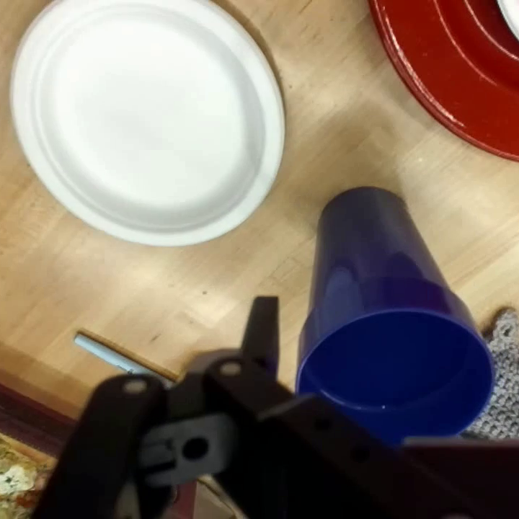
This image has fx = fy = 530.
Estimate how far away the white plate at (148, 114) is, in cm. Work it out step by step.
Actual span ~ 15.2 cm
Edges: (14, 122), (283, 122)
Span in the image = 283 - 14 = 269 px
Depth = focal length * actual span / span in the image = 530 * 15.2 / 269 = 29.9 cm
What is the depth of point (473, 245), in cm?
37.1
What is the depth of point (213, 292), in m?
0.388
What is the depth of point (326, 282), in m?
0.249
